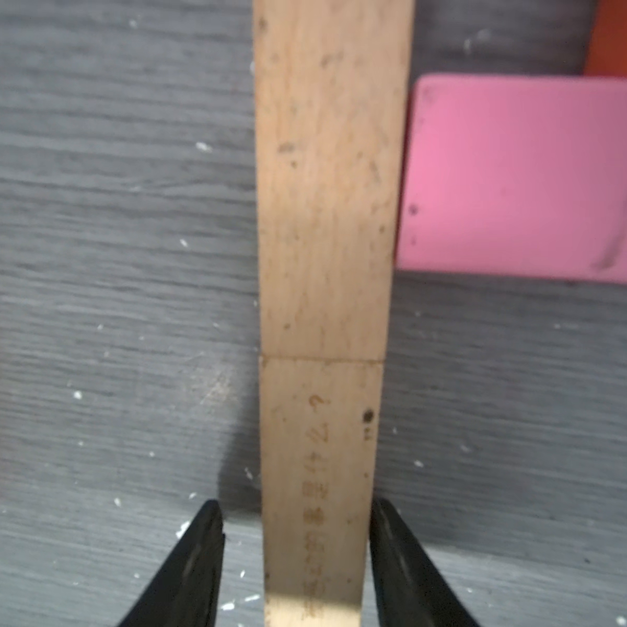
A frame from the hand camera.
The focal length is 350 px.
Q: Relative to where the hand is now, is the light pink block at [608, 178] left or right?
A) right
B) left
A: A
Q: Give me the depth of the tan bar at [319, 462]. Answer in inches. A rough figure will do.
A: 3 inches.
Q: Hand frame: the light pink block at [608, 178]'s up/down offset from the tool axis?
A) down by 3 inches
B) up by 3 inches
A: B
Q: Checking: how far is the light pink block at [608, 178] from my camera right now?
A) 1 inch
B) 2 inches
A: B
